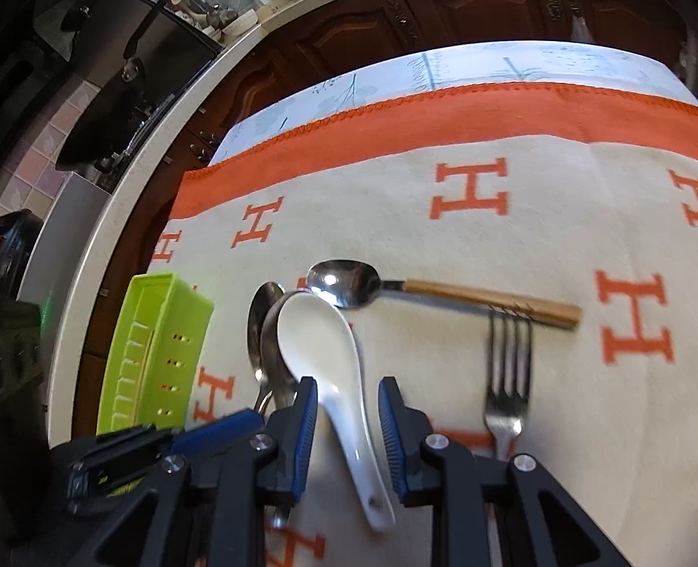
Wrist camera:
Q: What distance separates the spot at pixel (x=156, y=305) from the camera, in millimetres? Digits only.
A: 270
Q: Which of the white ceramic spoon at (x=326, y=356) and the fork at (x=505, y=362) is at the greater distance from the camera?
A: white ceramic spoon
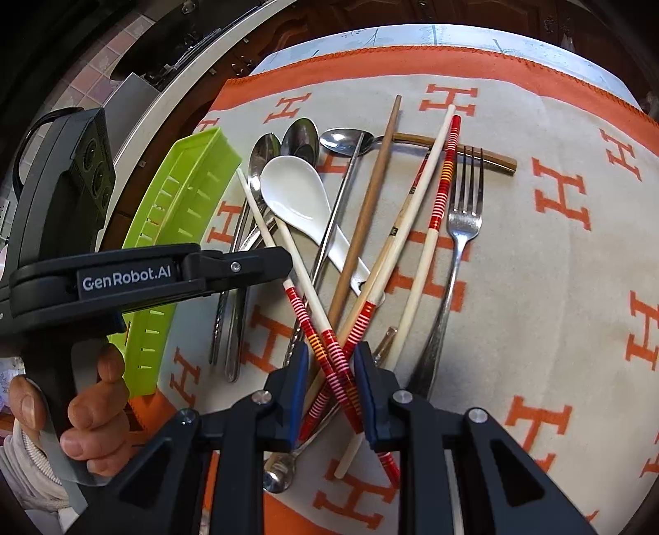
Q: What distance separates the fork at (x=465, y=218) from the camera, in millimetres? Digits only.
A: 128
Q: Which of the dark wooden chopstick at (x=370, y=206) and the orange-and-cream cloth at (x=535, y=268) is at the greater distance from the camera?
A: dark wooden chopstick
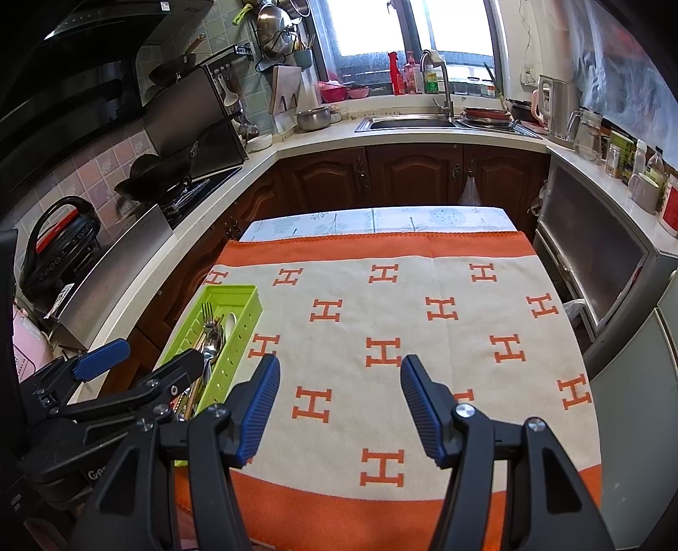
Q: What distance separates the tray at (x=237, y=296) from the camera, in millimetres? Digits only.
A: 423
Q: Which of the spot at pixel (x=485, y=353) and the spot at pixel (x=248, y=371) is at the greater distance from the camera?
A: spot at pixel (x=248, y=371)
